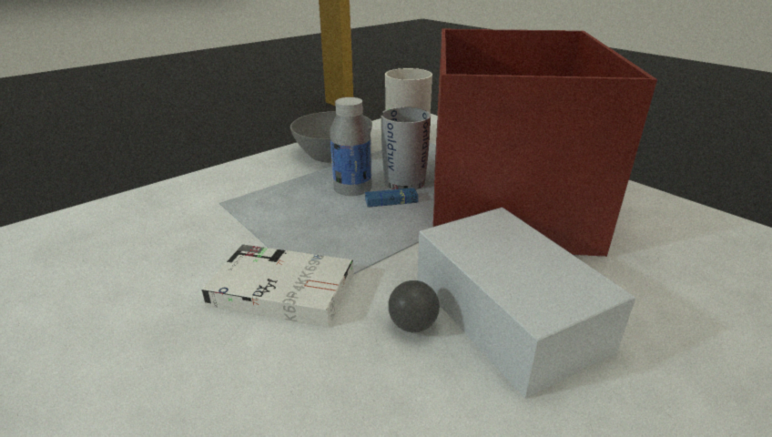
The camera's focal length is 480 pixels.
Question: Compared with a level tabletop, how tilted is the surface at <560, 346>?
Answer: ~90 deg

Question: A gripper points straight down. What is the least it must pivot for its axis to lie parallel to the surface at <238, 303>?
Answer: ~0 deg

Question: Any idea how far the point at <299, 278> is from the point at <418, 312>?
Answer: ~11.1 centimetres

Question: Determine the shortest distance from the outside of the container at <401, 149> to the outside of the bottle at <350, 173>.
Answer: ~1.3 centimetres

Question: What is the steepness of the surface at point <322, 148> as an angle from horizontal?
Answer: ~64 deg

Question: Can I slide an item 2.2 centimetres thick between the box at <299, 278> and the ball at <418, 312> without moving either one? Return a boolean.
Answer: true

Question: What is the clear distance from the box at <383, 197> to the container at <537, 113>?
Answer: ~1.8 centimetres

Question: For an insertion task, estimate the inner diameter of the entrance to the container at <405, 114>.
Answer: ~5.4 centimetres

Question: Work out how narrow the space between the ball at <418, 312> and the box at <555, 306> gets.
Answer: ~1.1 centimetres

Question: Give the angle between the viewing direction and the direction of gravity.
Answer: ~59 deg

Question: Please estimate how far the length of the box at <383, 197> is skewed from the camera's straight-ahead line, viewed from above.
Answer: ~80 deg

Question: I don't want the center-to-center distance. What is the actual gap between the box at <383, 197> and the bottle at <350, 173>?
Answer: ~1.3 centimetres

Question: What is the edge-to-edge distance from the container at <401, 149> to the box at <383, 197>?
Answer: ~1.1 centimetres

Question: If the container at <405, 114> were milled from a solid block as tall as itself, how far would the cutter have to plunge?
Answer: ~8.1 centimetres

